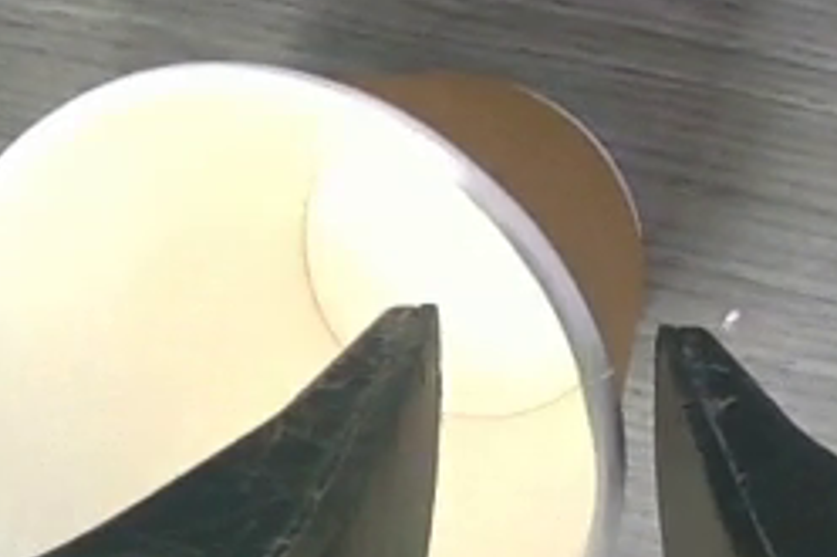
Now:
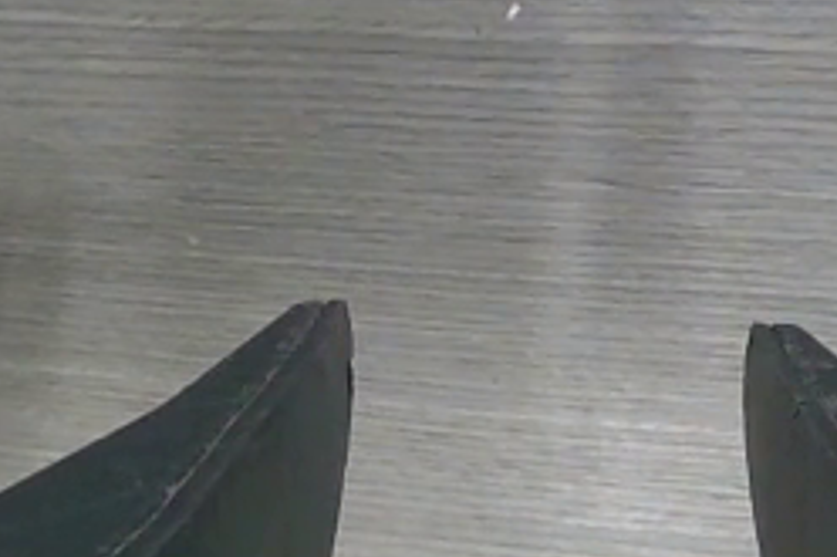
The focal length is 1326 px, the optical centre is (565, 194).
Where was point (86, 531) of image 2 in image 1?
on the gripper
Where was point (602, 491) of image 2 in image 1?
out of view
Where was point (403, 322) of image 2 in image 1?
out of view
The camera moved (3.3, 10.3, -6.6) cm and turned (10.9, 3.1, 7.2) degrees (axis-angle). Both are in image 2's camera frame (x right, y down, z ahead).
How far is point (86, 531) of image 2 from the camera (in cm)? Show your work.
Match in image 1: it moves with the camera, so can't triangulate
Estimated depth ≈ 8.4 cm
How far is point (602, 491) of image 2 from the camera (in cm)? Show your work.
Match in image 1: out of view, so can't triangulate
Estimated depth ≈ 29.5 cm
